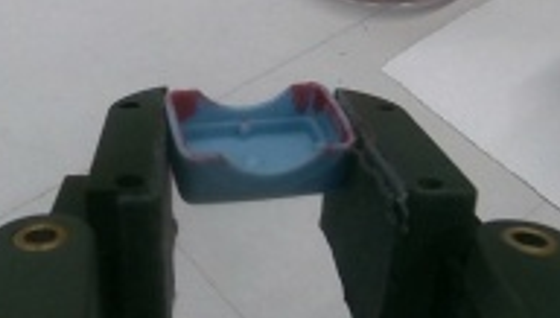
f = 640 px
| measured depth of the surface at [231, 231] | 7.0 in |
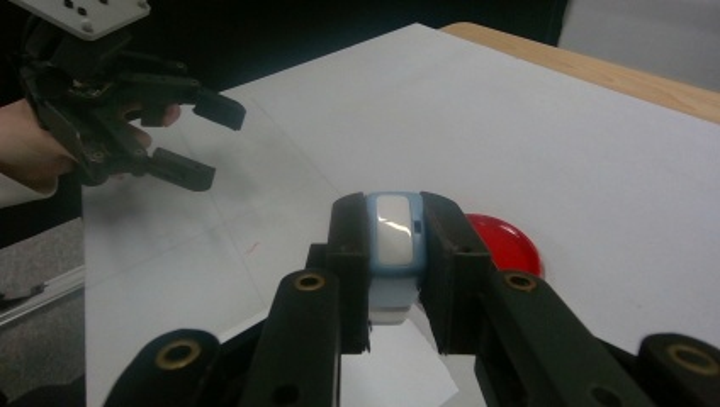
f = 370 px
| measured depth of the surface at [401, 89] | 16.8 in |
